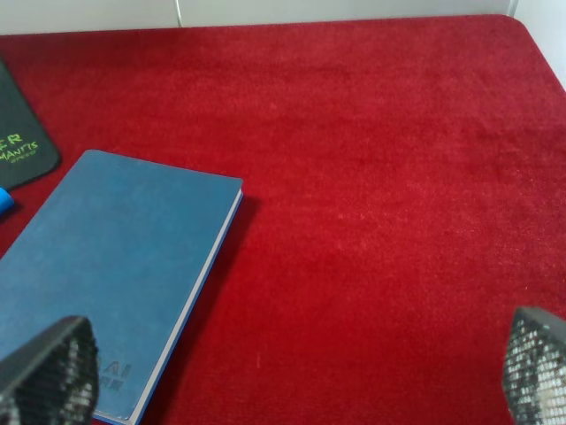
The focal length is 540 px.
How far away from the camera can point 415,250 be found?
1.446 feet

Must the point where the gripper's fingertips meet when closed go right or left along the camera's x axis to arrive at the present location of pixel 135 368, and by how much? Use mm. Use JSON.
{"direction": "left", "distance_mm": 102}

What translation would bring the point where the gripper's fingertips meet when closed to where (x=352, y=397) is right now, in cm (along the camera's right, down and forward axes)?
(4.3, 9.4, 24.4)

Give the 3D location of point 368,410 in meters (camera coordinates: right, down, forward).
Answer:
(0.055, 0.131, 0.359)

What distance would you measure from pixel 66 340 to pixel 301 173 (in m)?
0.393

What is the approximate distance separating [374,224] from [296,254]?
73 mm

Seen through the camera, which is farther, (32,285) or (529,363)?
(32,285)

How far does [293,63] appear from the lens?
0.611 metres

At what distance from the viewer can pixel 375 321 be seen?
0.399 m

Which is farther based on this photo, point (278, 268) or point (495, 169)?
point (495, 169)

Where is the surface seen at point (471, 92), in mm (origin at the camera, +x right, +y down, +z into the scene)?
(196, -126, 570)

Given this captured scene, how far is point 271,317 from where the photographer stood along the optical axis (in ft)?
1.322

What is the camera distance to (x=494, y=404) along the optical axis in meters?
0.360

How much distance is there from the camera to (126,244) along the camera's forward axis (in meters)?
0.426

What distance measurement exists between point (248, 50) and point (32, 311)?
1.237ft

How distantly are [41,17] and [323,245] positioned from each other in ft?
1.532

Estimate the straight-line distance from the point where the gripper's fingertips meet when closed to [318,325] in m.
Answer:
0.284

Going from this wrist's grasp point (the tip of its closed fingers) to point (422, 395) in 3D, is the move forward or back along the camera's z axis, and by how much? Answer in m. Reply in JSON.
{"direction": "forward", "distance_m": 0.244}

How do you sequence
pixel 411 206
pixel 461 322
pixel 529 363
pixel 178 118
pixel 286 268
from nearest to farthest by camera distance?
pixel 529 363 < pixel 461 322 < pixel 286 268 < pixel 411 206 < pixel 178 118

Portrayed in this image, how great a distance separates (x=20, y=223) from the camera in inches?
18.25

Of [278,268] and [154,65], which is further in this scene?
[154,65]

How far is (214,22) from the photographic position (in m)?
0.669

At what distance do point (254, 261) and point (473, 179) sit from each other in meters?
0.215

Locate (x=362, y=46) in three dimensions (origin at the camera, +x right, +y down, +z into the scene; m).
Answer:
(0.090, -0.193, 0.629)

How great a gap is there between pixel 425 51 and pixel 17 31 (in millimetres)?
491

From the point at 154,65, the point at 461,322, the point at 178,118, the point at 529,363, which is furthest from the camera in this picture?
the point at 154,65

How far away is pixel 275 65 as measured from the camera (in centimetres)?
60.7
